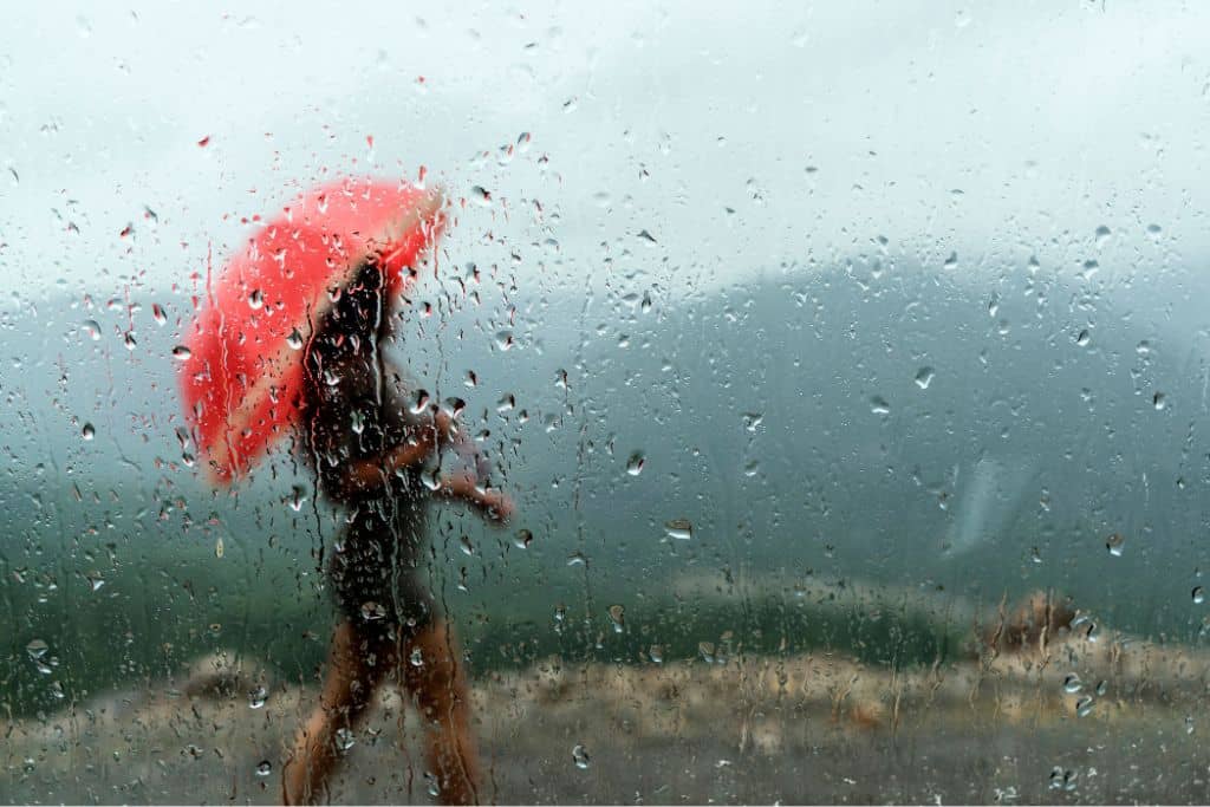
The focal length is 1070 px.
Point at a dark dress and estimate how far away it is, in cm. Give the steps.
Position in the image: (366, 433)
Edge pixels: (342, 294), (392, 632)
Apparent span = √((392 - 342)² + (632 - 294)²) = 342 px
Actual span ≈ 80.8 cm
Distance = focal length × actual span / apparent span = 1070 × 80.8 / 342 = 252.8 cm
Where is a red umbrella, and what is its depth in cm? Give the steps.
Position in the image: (290, 310)
Edge pixels: (195, 436), (389, 182)
Apparent span = √((389 - 195)² + (436 - 182)²) = 320 px
Actual span ≈ 75.2 cm
Distance = focal length × actual span / apparent span = 1070 × 75.2 / 320 = 251.4 cm
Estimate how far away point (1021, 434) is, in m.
2.539
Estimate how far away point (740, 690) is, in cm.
254.0
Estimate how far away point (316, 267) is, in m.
2.515
